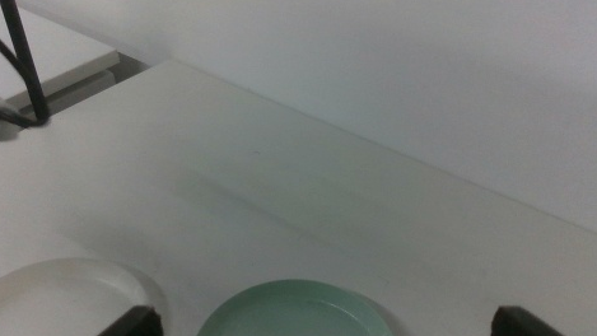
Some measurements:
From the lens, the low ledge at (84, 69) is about 0.986 m away.
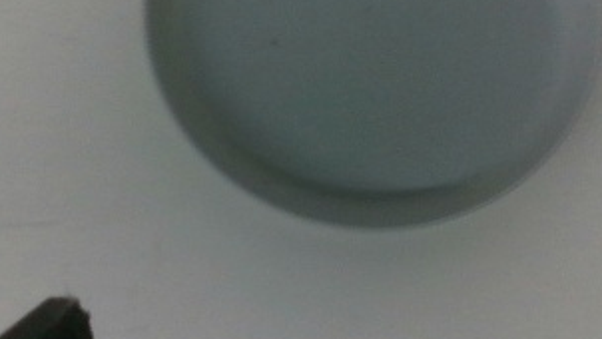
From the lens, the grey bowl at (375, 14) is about 0.388 m away.
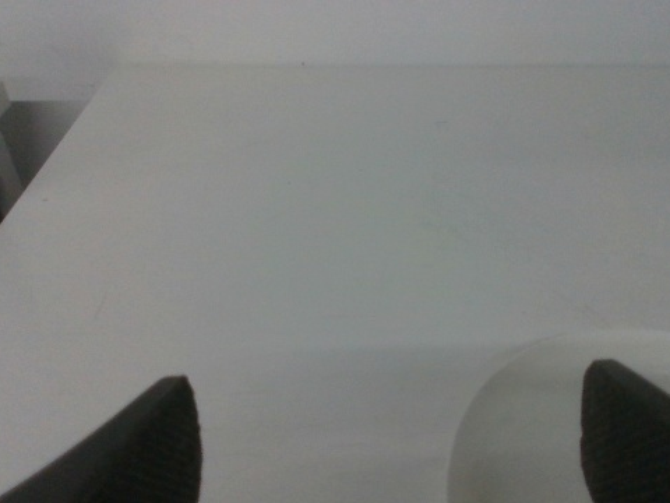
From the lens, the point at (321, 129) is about 0.515 m away.
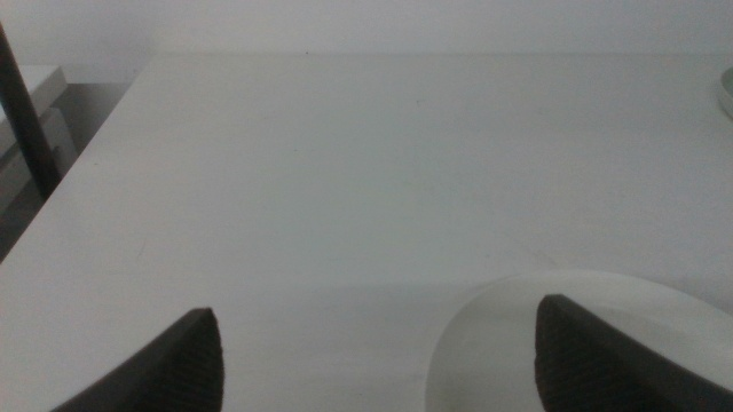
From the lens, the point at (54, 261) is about 0.326 m away.
